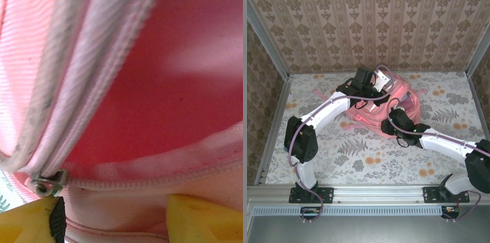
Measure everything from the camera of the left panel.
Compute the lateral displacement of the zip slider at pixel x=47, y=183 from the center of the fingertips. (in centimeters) 2.2 cm left
